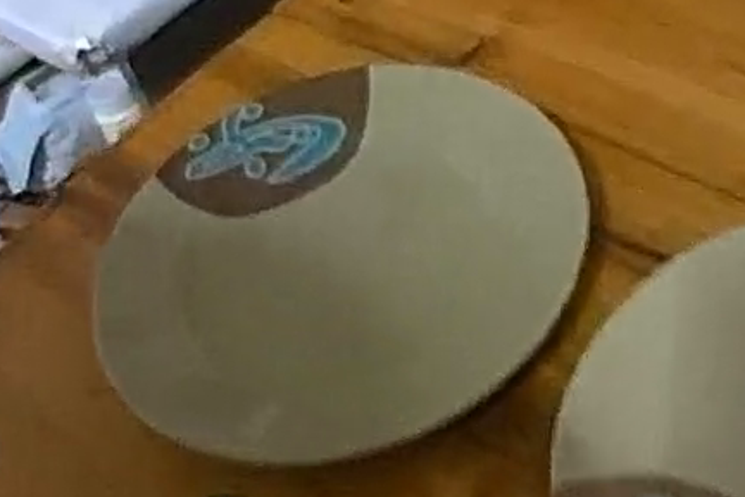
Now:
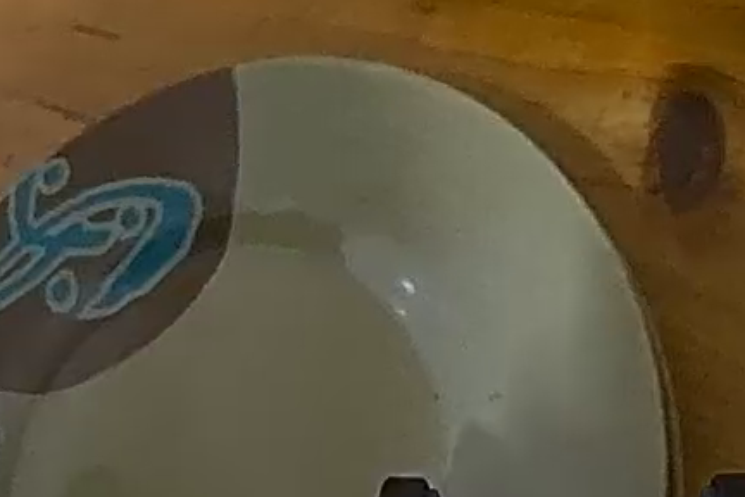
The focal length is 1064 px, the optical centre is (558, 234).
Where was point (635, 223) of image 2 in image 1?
out of view
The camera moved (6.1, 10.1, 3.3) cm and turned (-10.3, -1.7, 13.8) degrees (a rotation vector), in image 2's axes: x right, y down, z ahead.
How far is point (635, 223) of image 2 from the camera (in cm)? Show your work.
Same point in image 1: out of view, so can't triangulate
Depth ≈ 16.7 cm
